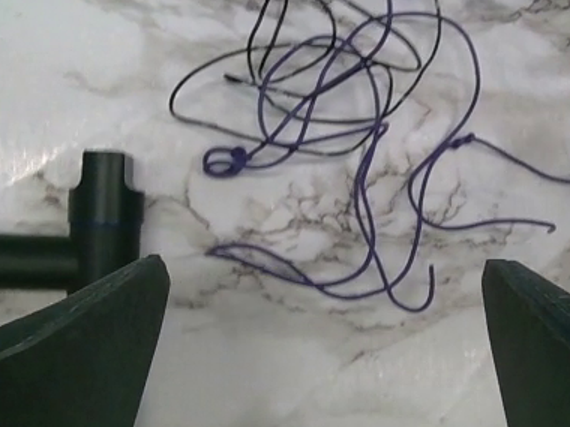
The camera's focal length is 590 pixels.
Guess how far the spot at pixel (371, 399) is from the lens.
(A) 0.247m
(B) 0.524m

A

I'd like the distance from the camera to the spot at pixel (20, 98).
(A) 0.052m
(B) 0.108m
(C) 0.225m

C

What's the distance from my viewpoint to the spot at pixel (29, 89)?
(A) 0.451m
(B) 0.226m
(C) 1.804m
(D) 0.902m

B

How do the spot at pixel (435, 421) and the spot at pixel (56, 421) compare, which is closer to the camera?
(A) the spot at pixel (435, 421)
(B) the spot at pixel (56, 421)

B

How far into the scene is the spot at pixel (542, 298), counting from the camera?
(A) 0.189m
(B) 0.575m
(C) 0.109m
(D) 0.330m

C

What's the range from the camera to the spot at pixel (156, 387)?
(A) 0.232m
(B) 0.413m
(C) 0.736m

A

